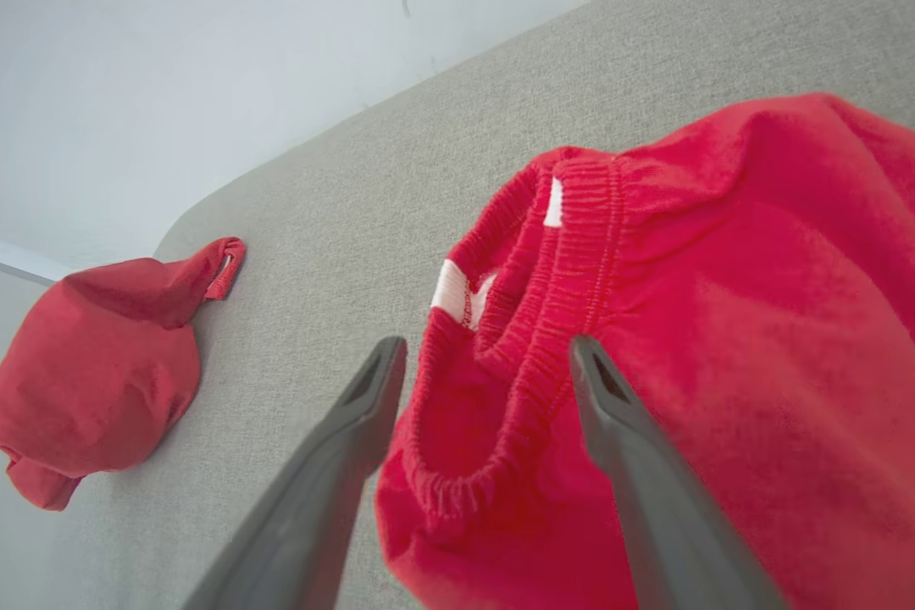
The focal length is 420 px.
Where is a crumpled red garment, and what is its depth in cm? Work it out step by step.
Position in the image: (96, 373)
Edge pixels: (43, 294), (185, 412)
Span in the image = sqrt((185 - 43)^2 + (412 - 294)^2) = 185 px
Physical span: about 11.5 cm
Depth = focal length * physical span / span in the image = 420 * 11.5 / 185 = 26.1 cm
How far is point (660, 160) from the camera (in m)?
0.139
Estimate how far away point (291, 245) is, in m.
0.302
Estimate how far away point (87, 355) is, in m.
0.253
